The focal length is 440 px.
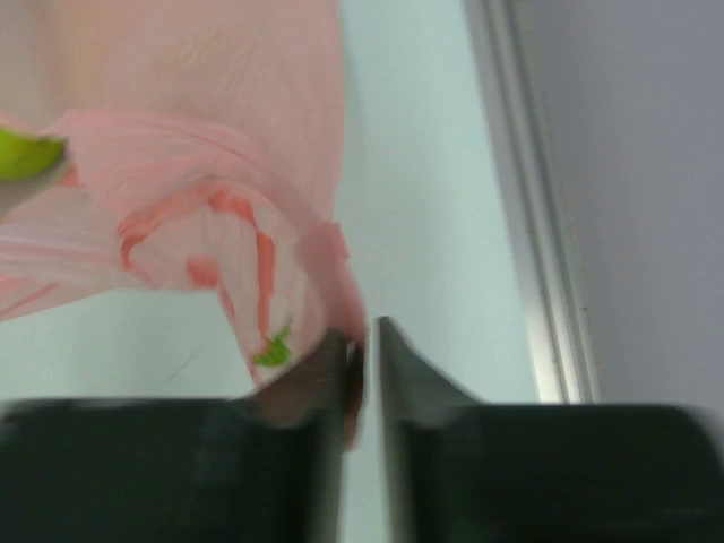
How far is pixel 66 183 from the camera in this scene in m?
0.293

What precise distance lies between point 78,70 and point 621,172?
389 mm

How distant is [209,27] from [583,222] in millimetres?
329

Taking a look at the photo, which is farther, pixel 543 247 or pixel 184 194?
pixel 543 247

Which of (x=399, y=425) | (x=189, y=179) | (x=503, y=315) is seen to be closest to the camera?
(x=399, y=425)

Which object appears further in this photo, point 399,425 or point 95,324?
point 95,324

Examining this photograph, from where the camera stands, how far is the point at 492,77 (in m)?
0.380

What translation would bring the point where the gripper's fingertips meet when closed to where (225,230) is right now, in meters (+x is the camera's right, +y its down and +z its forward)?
(-0.081, -0.040, 0.120)

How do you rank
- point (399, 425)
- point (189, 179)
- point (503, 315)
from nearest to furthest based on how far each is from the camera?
point (399, 425) < point (189, 179) < point (503, 315)

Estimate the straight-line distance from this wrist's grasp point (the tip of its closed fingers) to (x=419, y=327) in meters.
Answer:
0.186

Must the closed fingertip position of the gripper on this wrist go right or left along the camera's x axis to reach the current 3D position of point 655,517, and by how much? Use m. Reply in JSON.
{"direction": "right", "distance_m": 0.021}

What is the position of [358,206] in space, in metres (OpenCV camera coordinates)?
(-0.003, -0.046, 0.333)

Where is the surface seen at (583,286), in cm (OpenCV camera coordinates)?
(18.9, 1.5, 37.8)

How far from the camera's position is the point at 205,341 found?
304 mm

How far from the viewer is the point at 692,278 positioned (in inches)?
11.37

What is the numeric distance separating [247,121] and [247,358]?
0.533ft

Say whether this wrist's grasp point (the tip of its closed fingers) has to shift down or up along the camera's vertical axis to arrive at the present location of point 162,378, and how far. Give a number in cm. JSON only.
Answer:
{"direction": "down", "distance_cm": 5.6}

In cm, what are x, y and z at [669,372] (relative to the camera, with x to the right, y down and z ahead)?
(22.1, 7.5, 31.6)

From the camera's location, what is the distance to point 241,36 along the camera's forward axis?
12.68 inches

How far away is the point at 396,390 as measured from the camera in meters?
0.086

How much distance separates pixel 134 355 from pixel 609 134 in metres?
0.376

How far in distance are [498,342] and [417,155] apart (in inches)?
6.11

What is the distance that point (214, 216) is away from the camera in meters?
0.268

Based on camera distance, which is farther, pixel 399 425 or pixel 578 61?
pixel 578 61

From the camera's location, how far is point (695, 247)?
28.3cm

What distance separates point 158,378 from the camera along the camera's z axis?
297 millimetres

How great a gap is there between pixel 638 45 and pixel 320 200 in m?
0.240
